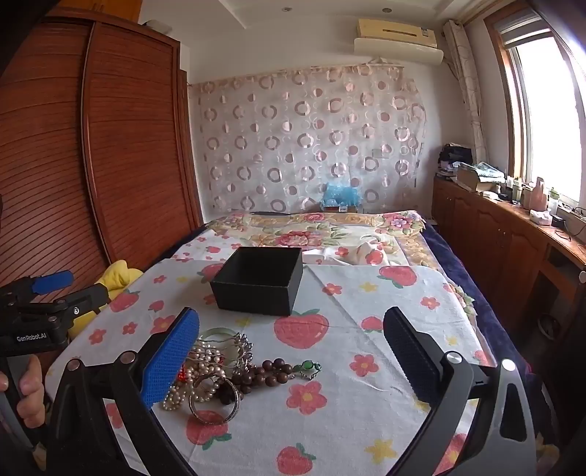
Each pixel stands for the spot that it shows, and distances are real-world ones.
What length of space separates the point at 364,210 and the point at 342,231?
977mm

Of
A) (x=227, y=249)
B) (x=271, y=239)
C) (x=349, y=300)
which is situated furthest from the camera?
(x=271, y=239)

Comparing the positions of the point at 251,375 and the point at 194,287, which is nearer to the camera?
the point at 251,375

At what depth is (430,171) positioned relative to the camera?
6.084 feet

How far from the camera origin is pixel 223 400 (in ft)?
0.664

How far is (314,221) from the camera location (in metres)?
1.470

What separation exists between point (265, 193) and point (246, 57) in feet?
4.963

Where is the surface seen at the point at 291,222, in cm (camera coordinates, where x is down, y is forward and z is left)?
(-16.8, 150.0, 0.3)

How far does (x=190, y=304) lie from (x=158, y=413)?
219mm

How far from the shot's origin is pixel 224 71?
1.736 meters

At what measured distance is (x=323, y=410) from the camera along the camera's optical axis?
192 mm

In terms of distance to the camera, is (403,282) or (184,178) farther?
(184,178)

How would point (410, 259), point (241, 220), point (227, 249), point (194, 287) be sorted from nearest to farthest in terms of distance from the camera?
1. point (194, 287)
2. point (410, 259)
3. point (227, 249)
4. point (241, 220)

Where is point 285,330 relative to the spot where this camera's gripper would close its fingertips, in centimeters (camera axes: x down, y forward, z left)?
(8.4, 18.2, 1.0)

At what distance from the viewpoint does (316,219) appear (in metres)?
1.480

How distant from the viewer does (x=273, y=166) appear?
2113 mm

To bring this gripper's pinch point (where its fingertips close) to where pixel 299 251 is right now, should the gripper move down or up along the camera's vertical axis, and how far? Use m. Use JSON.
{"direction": "up", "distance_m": 0.028}

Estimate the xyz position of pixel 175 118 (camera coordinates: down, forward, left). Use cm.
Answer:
(-80.8, 111.2, 73.3)

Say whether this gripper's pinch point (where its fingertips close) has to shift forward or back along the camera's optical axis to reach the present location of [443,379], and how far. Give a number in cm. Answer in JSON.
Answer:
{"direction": "back", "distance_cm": 7.6}

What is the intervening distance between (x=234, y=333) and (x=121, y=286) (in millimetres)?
531

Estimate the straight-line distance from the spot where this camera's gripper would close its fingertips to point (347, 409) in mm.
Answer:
160

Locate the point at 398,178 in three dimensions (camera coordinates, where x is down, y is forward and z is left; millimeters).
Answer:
(-668, 1937, -1028)

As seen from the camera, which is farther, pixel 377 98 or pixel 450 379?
pixel 377 98

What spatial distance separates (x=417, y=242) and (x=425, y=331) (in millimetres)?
981

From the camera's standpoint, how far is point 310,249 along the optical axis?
1134mm

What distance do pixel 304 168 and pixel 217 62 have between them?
5.099 ft

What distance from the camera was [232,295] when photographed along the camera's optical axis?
0.338m
